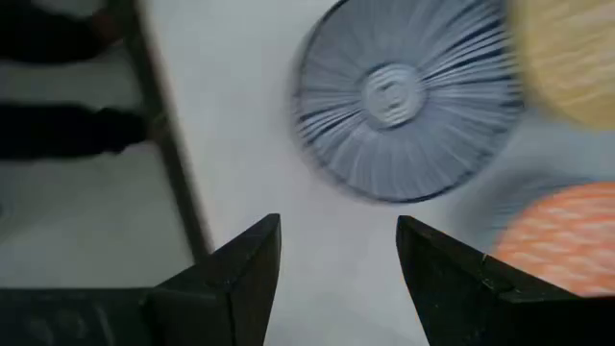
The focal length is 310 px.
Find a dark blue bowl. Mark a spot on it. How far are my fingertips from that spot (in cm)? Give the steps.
Where the fingertips would meet: pixel (338, 227), depth ≈ 10.9 cm
Dark blue bowl: pixel (404, 96), depth ≈ 23.3 cm
Forward = object depth - fingertip depth = 23.3 - 10.9 = 12.4 cm
Right of the fingertips ≈ 6.1 cm
Down from the fingertips ≈ -7.7 cm
Straight-line distance = sqrt(forward^2 + right^2 + down^2) = sqrt(12.4^2 + 6.1^2 + (-7.7)^2) = 15.8 cm
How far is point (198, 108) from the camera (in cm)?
24.0
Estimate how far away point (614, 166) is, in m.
0.208
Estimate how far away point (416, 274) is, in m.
0.090
